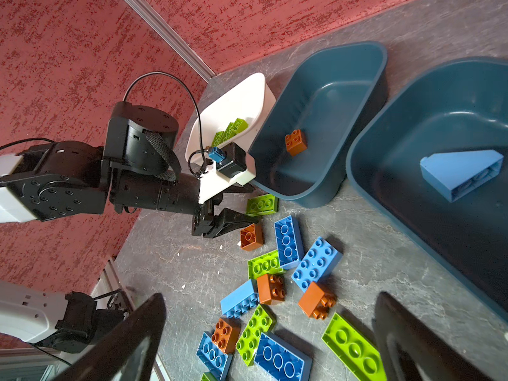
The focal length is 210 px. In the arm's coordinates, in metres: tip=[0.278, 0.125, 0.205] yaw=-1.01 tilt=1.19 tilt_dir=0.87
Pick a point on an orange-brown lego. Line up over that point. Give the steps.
Orange-brown lego: pixel (319, 299)
Going straight down, the gripper lands at: (374, 328)
Offset right in the image ≈ -0.042 m
Offset up in the image ≈ 0.027 m
Image right, in the arm's axes = (cos(yaw), sin(yaw)) = (cos(-1.01), sin(-1.01)) = (0.532, -0.847)
Image up, in the arm's axes = (-sin(yaw), cos(yaw)) = (0.847, 0.532)
Move = offset right * image right + offset up * image up = -0.042 * (0.532, -0.847) + 0.027 * (0.847, 0.532) = (0.001, 0.050) m
Goal = tip + move = (0.278, 0.125) + (0.001, 0.050) = (0.279, 0.175) m
Distance to move = sqrt(0.001^2 + 0.050^2) = 0.050 m
Lined up already (within 0.02 m)? 0.050 >= 0.02, so no
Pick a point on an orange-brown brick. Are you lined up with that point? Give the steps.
Orange-brown brick: pixel (270, 283)
Going straight down, the gripper lands at: (374, 328)
Offset right in the image ≈ -0.110 m
Offset up in the image ≈ 0.052 m
Image right, in the arm's axes = (cos(yaw), sin(yaw)) = (cos(-1.01), sin(-1.01)) = (0.532, -0.847)
Image up, in the arm's axes = (-sin(yaw), cos(yaw)) = (0.847, 0.532)
Move = offset right * image right + offset up * image up = -0.110 * (0.532, -0.847) + 0.052 * (0.847, 0.532) = (-0.014, 0.121) m
Goal = tip + move = (0.278, 0.125) + (-0.014, 0.121) = (0.264, 0.246) m
Distance to move = sqrt((-0.014)^2 + 0.121^2) = 0.122 m
Lined up (within 0.02 m)? 0.122 >= 0.02, so no
